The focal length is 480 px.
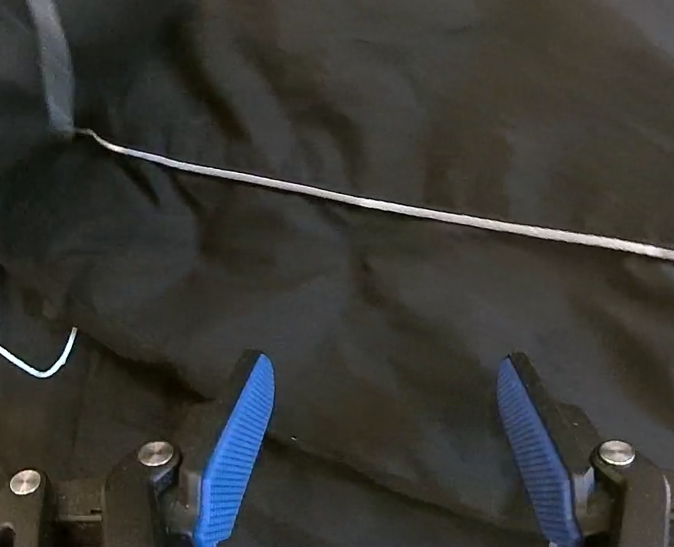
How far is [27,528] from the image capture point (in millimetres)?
54

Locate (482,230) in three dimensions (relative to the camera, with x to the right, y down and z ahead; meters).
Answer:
(0.041, -0.012, 0.130)

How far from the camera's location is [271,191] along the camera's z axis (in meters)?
0.151

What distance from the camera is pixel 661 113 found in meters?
0.115

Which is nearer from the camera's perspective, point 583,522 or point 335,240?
point 583,522

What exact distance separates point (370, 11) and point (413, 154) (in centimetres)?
5.9

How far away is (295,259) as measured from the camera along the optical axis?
0.144 m

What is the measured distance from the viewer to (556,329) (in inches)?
4.62

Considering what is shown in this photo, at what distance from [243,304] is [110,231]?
0.060 meters

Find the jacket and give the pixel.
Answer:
(464, 112)

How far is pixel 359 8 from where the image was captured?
150mm

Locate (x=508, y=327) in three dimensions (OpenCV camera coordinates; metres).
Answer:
(0.045, 0.015, 0.120)

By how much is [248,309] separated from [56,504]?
85 millimetres

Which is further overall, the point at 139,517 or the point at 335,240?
the point at 335,240

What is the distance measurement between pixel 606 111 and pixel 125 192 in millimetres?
166

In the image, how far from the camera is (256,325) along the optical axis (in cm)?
13.8

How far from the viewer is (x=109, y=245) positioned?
0.155 meters
